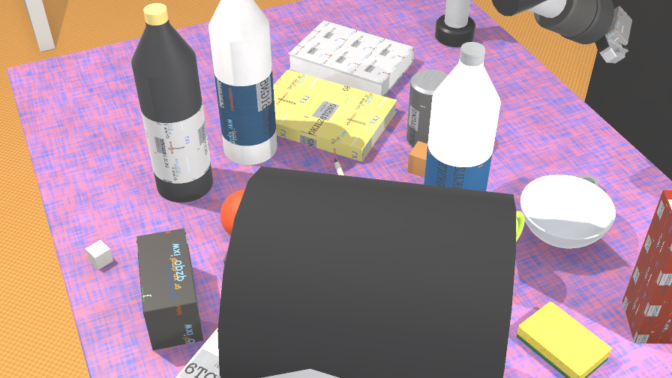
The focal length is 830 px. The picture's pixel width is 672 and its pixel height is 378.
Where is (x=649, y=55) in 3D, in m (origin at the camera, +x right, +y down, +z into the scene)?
(0.949, -0.403, 2.495)

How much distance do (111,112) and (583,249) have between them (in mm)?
813

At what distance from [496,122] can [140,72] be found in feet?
1.566

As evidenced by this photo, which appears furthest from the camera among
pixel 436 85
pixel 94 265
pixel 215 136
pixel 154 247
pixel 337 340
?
pixel 215 136

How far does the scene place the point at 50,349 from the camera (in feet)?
7.145

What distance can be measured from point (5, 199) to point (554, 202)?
6.312 ft

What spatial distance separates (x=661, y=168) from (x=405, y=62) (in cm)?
141.6

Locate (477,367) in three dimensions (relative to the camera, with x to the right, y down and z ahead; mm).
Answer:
(56, 71, 330)

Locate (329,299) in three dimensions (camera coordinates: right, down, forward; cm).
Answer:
(-0.3, 4.5, 33.6)

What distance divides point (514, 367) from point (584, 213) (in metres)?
0.301

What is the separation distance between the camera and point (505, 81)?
1.494m

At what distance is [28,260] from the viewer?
2407 mm

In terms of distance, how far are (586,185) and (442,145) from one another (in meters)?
0.278

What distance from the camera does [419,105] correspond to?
1289 mm

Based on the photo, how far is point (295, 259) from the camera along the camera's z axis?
13.41 inches

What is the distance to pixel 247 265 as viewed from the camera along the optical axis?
34.1 cm

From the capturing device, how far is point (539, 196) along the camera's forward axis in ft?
4.054

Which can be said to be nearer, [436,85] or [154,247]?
[154,247]

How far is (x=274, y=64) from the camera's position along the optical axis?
1.533 m

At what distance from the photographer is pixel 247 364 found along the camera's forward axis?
0.349 meters

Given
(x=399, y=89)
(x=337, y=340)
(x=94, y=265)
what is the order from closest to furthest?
(x=337, y=340)
(x=94, y=265)
(x=399, y=89)

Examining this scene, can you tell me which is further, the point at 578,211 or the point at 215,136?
the point at 215,136
